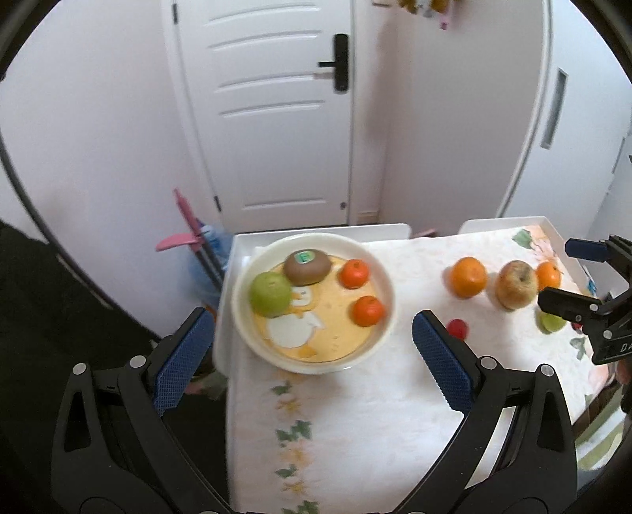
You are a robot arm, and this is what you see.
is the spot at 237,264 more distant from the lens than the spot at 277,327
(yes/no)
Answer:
Yes
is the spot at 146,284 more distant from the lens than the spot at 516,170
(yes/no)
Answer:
Yes
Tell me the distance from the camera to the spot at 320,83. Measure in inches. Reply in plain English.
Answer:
Maybe 36 in.
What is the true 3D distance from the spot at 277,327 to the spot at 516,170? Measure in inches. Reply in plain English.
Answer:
Approximately 21 in.
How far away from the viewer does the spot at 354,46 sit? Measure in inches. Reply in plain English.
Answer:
About 31 in from the camera.
